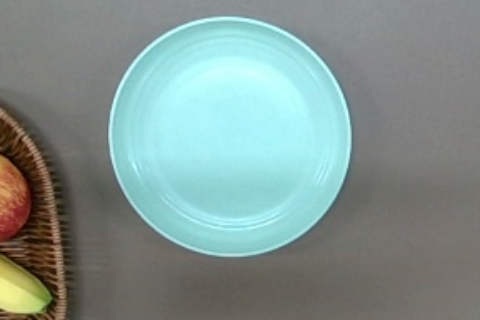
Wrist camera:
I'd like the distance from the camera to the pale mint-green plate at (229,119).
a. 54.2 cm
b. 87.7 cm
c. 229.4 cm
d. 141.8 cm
a
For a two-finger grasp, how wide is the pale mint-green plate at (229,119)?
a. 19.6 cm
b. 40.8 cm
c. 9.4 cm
a
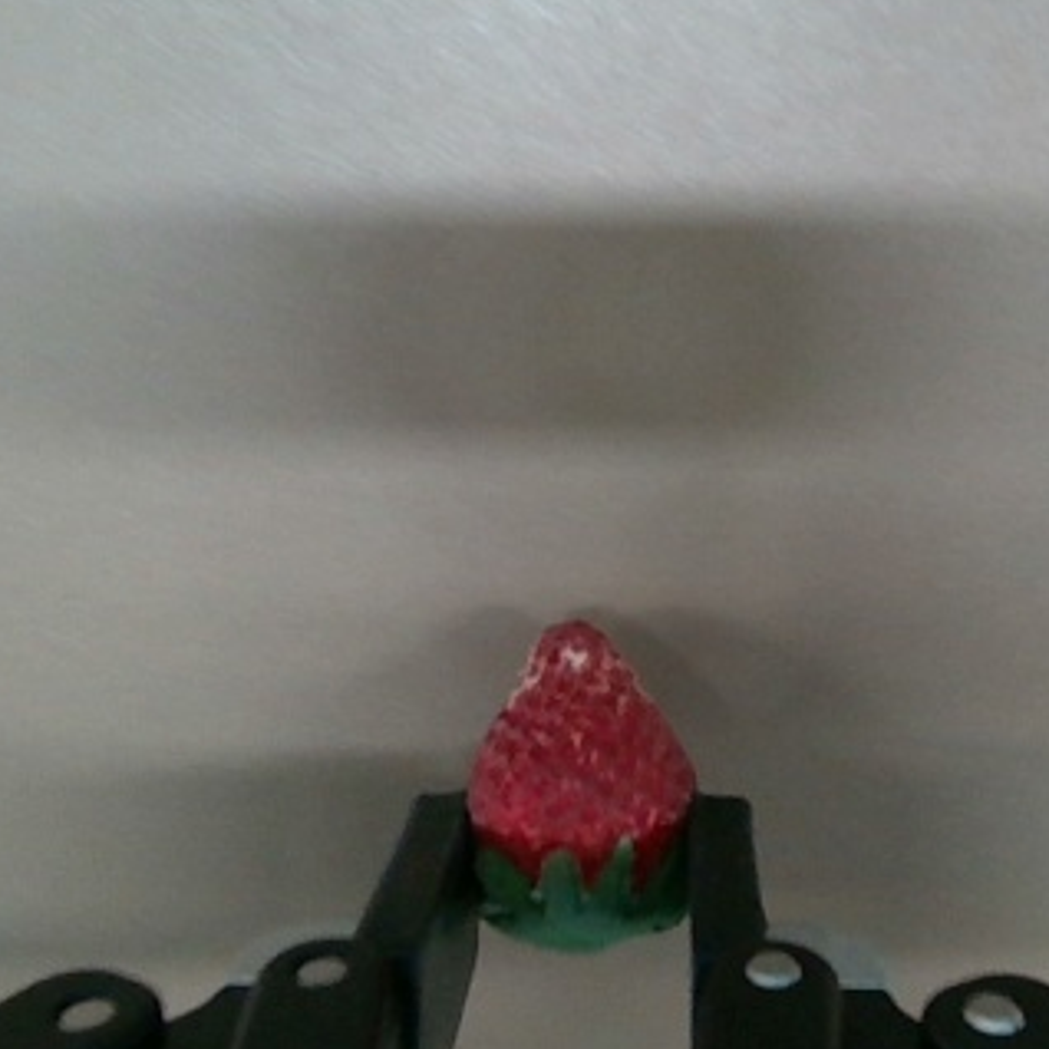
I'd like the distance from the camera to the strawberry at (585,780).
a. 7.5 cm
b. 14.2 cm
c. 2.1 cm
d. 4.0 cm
b
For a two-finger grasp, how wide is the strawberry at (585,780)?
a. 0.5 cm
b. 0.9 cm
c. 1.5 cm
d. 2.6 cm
d
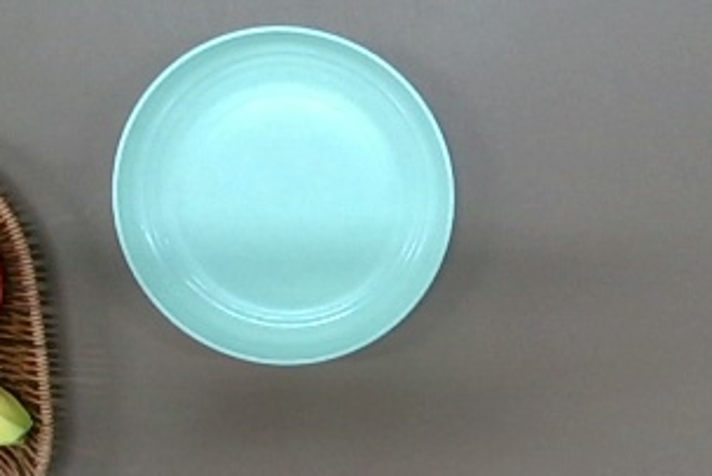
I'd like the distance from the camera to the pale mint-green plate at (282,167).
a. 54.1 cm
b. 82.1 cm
a
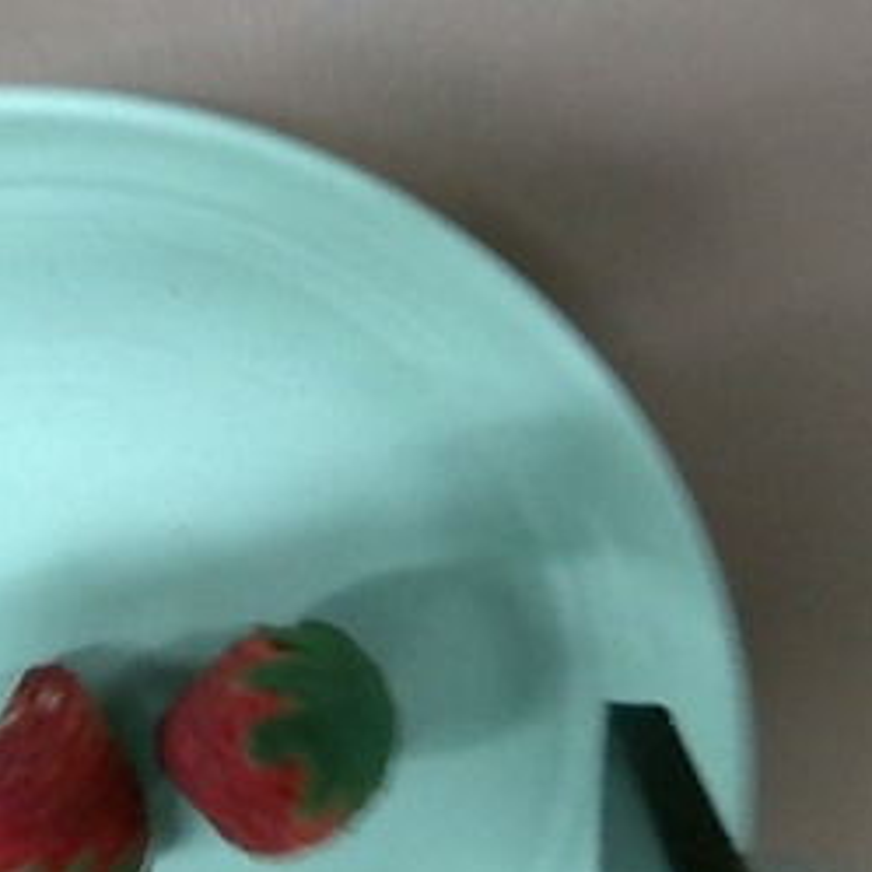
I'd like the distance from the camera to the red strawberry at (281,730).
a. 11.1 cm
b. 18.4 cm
b
